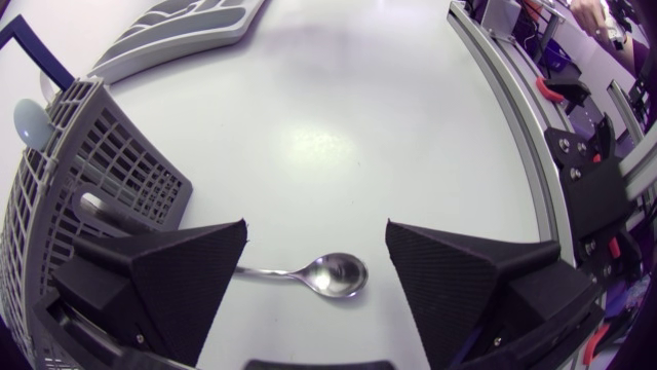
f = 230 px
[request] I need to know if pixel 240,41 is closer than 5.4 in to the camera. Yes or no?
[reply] no
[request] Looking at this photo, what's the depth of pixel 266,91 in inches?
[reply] about 8.7 in
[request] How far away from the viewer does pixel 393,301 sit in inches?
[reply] about 4.9 in
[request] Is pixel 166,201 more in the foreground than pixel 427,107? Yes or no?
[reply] yes
